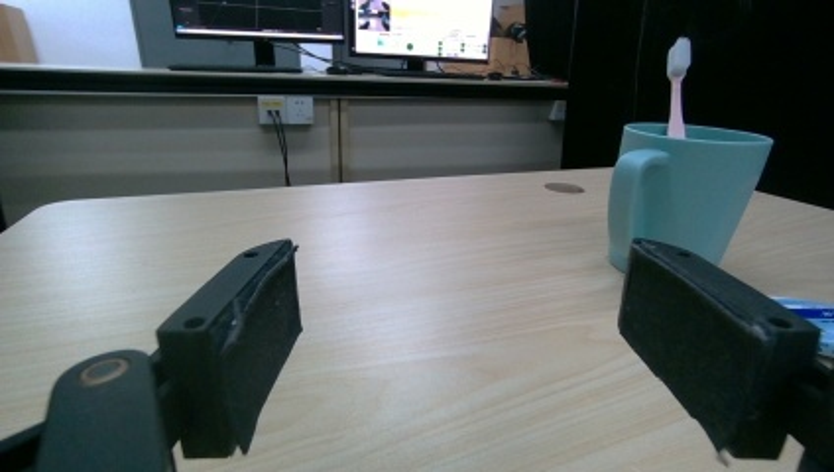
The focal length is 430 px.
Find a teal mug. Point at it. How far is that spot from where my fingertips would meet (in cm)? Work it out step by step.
Where the fingertips would meet: pixel (456, 260), depth ~ 11.2 cm
Teal mug: pixel (685, 181), depth ~ 25.8 cm
Ahead = object depth - fingertip depth = 25.8 - 11.2 = 14.6 cm
Right of the fingertips ~ 15.4 cm
Down from the fingertips ~ -3.9 cm
Total distance = sqrt(ahead**2 + right**2 + down**2) = sqrt(14.6**2 + 15.4**2 + (-3.9)**2) = 21.6 cm
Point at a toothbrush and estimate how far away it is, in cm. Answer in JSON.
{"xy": [679, 58], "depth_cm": 32.0}
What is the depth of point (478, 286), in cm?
28.3
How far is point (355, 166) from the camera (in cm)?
152.5
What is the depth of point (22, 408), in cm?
17.3
